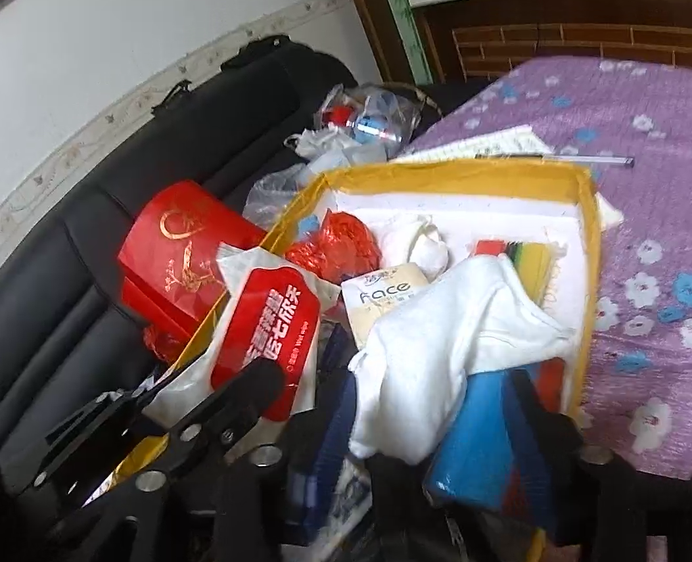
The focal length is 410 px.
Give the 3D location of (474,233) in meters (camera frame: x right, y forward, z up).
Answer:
(0.087, 0.264, 0.033)

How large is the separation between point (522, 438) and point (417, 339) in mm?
63

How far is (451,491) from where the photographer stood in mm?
121

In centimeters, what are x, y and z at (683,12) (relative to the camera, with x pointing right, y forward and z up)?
(74.8, 52.9, 64.7)

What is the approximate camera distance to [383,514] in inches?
5.10

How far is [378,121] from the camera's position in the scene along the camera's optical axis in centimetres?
102.5

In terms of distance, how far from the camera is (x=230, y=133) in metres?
1.111

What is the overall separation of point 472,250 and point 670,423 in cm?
16.1

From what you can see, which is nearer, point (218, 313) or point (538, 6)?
point (218, 313)

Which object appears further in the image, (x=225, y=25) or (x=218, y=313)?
(x=225, y=25)

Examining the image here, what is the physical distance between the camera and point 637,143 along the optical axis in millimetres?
281

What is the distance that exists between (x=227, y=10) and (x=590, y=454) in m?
1.577

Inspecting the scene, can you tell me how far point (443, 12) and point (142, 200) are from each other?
3.503ft

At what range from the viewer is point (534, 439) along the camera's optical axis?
0.262 ft

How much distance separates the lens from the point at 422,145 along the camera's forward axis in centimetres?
39.7

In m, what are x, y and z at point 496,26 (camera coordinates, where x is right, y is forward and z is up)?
(0.409, 0.960, 0.758)

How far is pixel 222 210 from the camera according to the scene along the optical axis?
29.69 inches

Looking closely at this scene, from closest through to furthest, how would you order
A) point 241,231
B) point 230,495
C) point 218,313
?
point 230,495 < point 218,313 < point 241,231

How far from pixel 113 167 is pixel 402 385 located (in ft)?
3.730

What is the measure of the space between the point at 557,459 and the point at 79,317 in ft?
3.665

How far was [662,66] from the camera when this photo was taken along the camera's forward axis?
36.2cm

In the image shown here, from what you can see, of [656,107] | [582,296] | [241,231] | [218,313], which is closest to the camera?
[582,296]

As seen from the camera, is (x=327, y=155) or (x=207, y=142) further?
(x=207, y=142)
